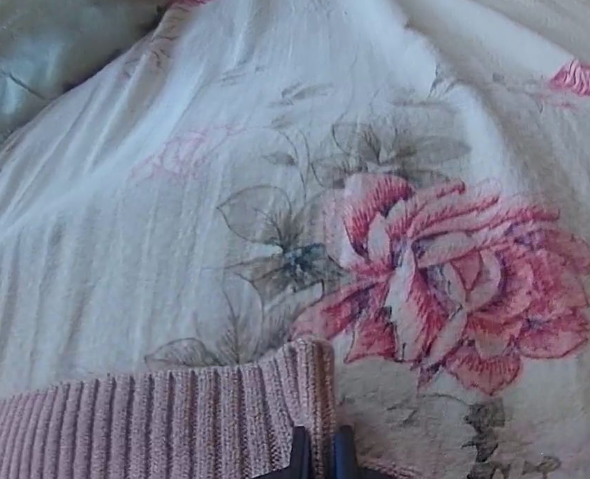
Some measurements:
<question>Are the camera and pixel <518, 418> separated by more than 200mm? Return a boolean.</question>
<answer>false</answer>
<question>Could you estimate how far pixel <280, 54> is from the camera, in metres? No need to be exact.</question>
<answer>0.37m</answer>
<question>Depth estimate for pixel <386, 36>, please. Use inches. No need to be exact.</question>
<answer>13in</answer>
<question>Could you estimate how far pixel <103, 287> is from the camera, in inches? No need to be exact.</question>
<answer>9in</answer>
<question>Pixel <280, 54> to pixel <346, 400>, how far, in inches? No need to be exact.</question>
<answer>13in</answer>
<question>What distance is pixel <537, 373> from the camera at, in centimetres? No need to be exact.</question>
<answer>13cm</answer>
